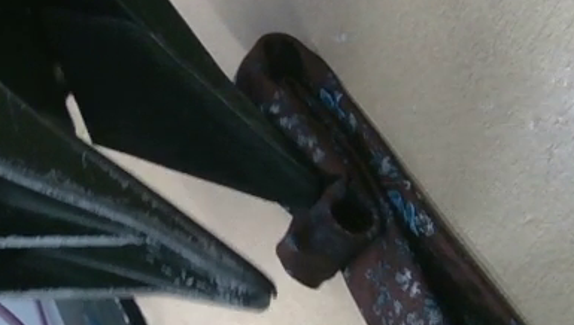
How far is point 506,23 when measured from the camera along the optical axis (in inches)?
5.55

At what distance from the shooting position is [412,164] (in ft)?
0.56

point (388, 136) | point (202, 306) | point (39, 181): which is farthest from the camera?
point (202, 306)

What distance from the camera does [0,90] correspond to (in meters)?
0.13

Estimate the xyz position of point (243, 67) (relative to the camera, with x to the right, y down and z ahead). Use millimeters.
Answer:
(-13, -29, 202)

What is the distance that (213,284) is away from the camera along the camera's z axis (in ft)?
0.53

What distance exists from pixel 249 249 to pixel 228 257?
0.10 meters

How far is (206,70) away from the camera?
0.17m

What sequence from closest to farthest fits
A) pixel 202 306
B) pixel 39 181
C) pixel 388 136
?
pixel 39 181 < pixel 388 136 < pixel 202 306

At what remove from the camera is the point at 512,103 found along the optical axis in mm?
143

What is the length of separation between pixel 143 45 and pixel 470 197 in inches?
3.46

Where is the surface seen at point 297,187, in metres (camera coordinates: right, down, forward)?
(0.003, 0.007, 0.177)

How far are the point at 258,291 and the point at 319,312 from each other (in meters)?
0.07

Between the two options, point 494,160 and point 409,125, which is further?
point 409,125

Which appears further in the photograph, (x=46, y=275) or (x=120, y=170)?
(x=46, y=275)

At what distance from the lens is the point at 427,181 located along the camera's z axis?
16.8 cm

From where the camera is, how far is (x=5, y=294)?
0.17 m

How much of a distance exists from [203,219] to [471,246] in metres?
0.15

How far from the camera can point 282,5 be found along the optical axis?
0.21 metres

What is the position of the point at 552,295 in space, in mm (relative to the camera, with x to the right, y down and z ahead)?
(59, 30, 142)

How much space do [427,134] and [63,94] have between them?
0.341 feet

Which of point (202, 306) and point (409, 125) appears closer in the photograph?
point (409, 125)
